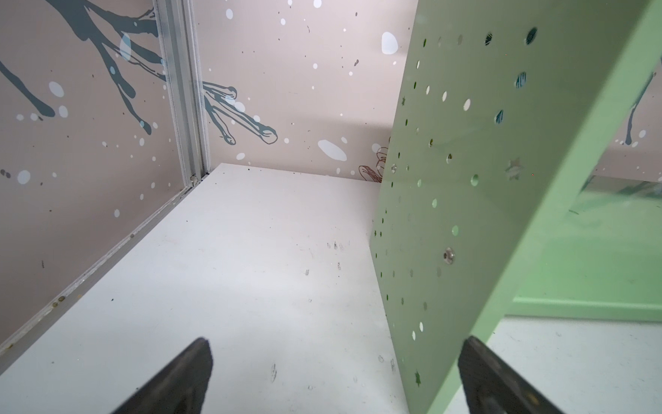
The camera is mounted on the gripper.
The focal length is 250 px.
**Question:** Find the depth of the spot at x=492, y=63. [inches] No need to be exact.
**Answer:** 5 inches

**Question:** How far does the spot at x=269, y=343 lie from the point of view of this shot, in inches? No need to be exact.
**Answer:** 9 inches

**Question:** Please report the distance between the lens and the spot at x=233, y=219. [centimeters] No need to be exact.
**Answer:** 36 centimeters

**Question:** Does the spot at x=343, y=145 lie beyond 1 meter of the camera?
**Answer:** no

